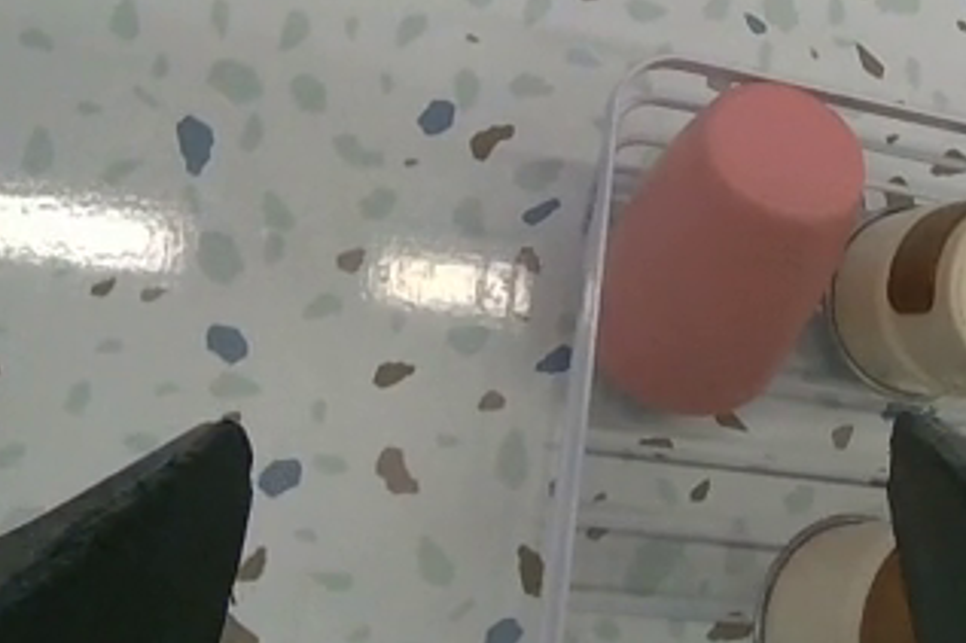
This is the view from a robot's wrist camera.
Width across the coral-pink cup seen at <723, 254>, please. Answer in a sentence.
Measured across, the coral-pink cup seen at <723, 254> comes to 6.5 centimetres.
